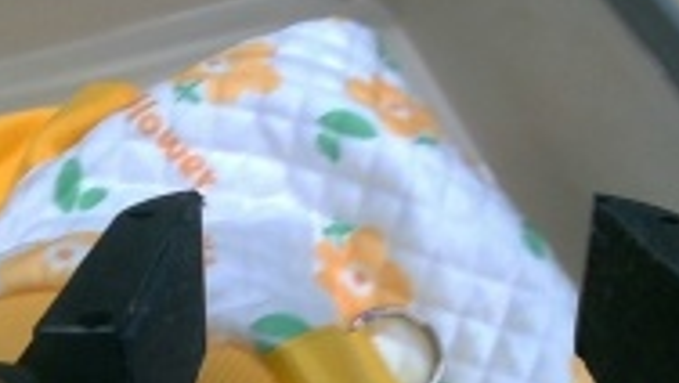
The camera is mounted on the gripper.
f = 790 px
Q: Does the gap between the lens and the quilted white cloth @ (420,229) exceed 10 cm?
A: yes
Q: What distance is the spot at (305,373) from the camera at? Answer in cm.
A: 16.5 cm
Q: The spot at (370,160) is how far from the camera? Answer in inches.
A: 7.6 in
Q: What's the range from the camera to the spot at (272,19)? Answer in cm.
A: 26.5 cm
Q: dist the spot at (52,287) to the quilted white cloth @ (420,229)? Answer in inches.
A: 3.4 in
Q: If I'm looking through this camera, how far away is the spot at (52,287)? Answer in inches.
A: 6.1 in
